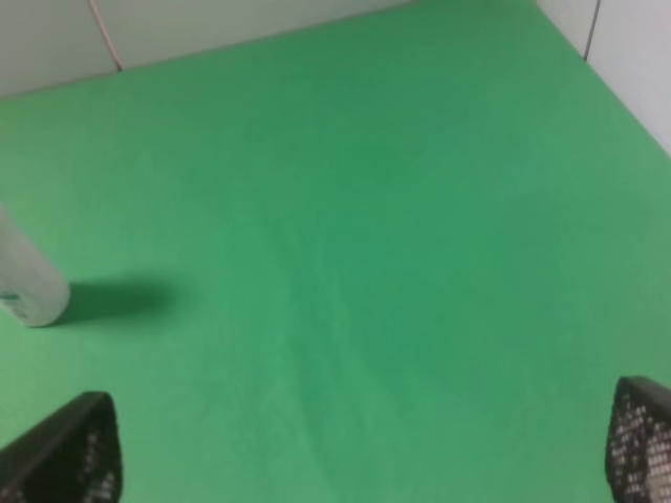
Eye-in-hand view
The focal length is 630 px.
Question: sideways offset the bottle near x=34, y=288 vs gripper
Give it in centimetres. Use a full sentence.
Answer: Taken left-right from the claw, the bottle near x=34, y=288 is located 19.7 cm left.

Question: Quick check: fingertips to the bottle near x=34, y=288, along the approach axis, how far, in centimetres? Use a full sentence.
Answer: Only counting the approach direction, the bottle near x=34, y=288 is forward of the fingertip plane by 27.4 cm.

